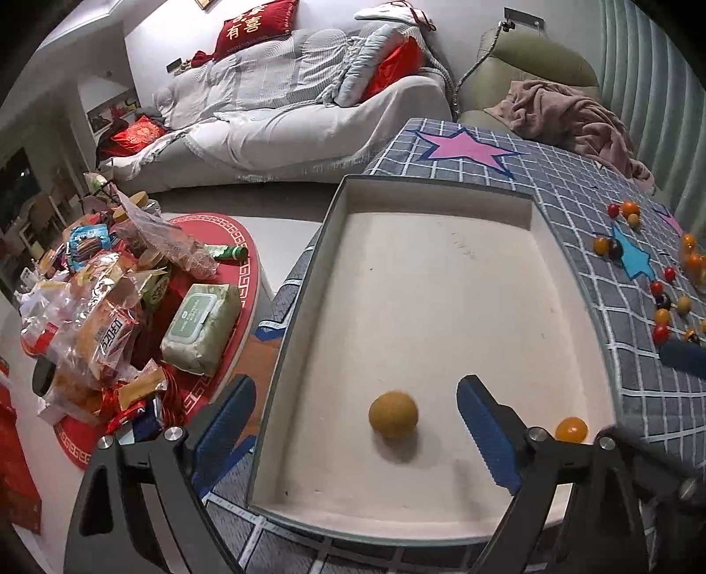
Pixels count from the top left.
### Assess if the spot at pixel <373, 337> is at a larger distance from the camera than the spot at pixel <554, 162>. Reply YES or NO.
NO

### Depth estimate for the spot at pixel <345, 382>, please.
6.5 in

### How far off is the spot at pixel <309, 288> from whoever took this picture?
7.2 in

### distance camera the spot at pixel <219, 426>
3.0 in

